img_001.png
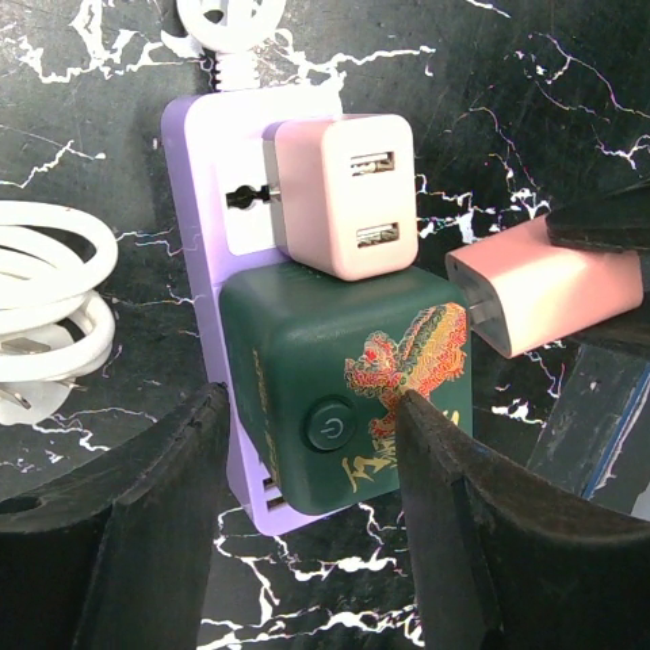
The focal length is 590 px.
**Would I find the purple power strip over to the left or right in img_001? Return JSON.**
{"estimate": "left"}

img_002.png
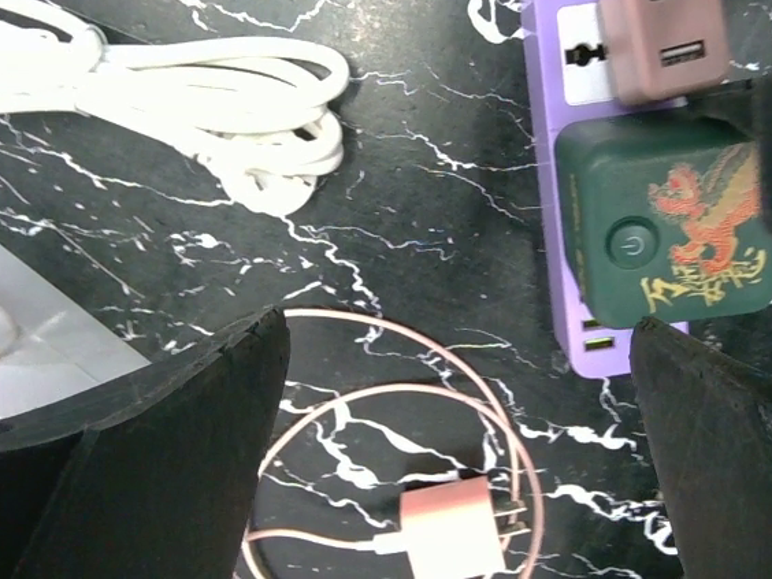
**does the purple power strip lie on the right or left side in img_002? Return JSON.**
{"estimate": "right"}

